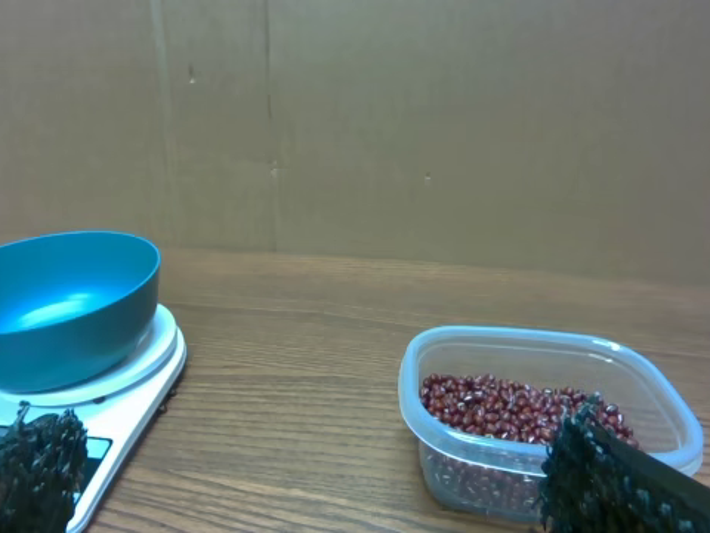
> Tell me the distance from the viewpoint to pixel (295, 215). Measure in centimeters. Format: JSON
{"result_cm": 62.4}
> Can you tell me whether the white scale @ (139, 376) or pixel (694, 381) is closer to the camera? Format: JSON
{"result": "white scale @ (139, 376)"}
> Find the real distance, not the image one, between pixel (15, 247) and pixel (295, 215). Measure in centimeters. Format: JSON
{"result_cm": 32.1}
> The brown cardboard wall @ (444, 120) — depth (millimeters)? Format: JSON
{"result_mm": 554}
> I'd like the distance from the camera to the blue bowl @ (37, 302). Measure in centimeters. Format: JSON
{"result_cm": 39.8}
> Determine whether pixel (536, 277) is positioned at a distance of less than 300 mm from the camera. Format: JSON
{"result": false}
